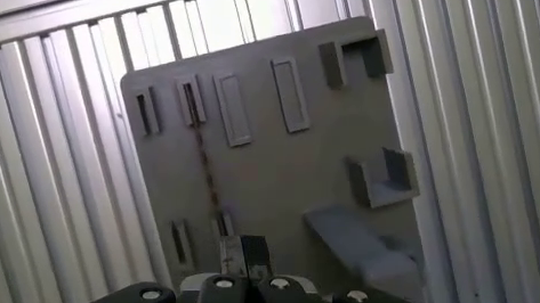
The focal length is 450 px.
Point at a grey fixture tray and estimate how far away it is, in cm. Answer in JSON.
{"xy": [298, 125], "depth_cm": 35.2}
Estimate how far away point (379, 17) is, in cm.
36.3
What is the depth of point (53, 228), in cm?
36.8
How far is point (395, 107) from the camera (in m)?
0.367
